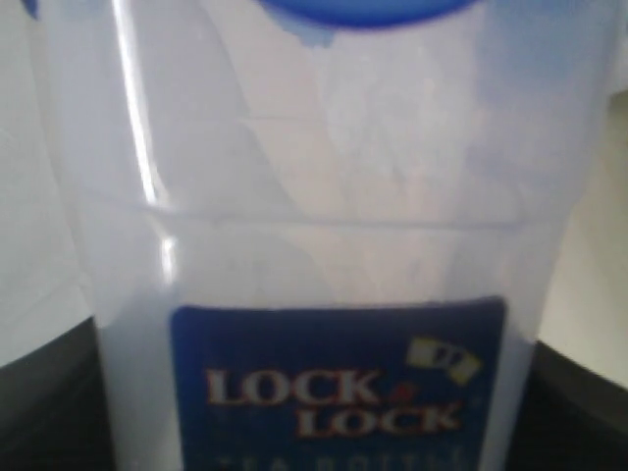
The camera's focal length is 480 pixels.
<question>Can you tell how far the point at (30, 108) is from the camera? (Unit: meters) Digits only.</question>
<answer>0.367</answer>
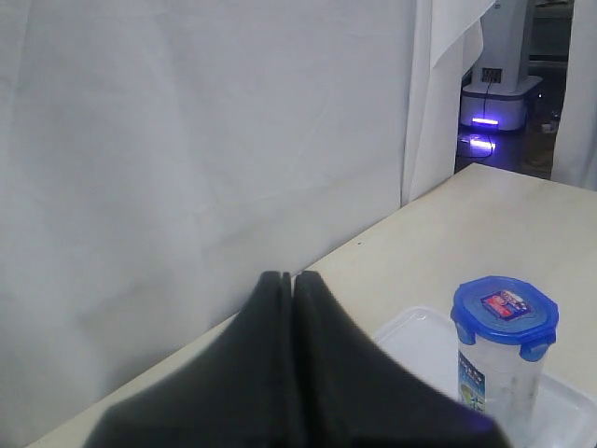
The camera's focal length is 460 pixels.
<question>Can you tell how far the point at (252, 165) is from the camera? (Unit: meters) Digits only.</question>
<answer>0.653</answer>
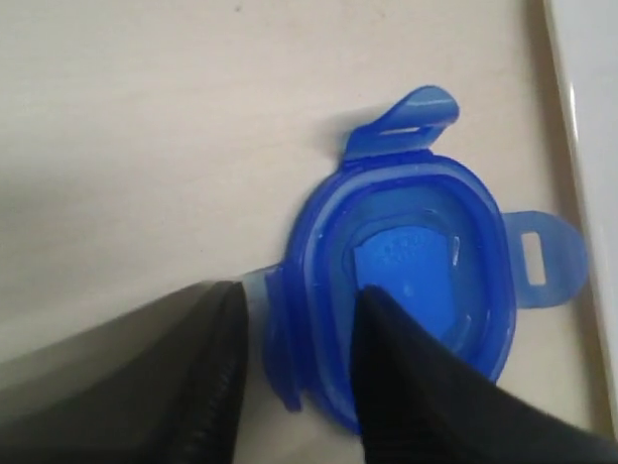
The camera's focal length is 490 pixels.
<question>Can you tell how far the point at (348, 393) is from the camera? (Unit: meters) Digits only.</question>
<answer>0.141</answer>
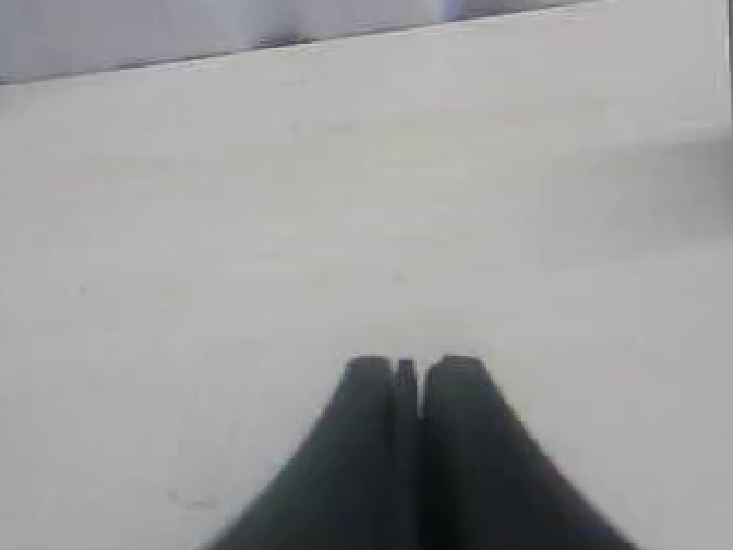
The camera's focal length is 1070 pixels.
<question>Can you tell how far the point at (151, 278) is from the camera? (Unit: meters) Digits only.</question>
<answer>0.487</answer>
